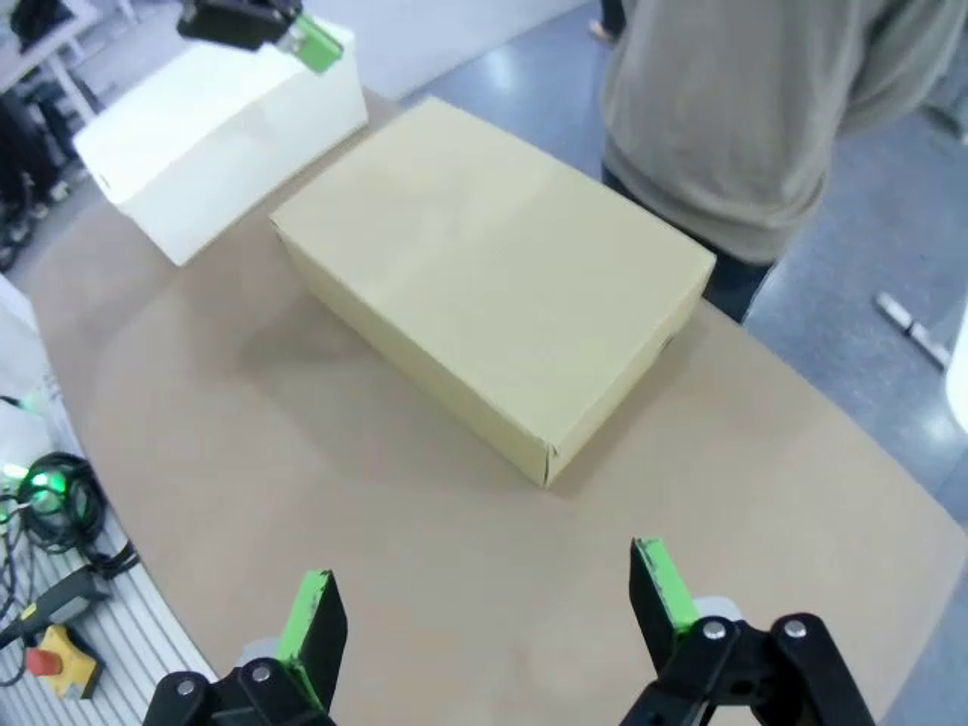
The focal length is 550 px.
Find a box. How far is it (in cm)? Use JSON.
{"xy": [519, 288], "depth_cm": 41.6}
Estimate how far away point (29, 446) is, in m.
0.603
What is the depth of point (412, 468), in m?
0.487
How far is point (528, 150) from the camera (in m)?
0.478
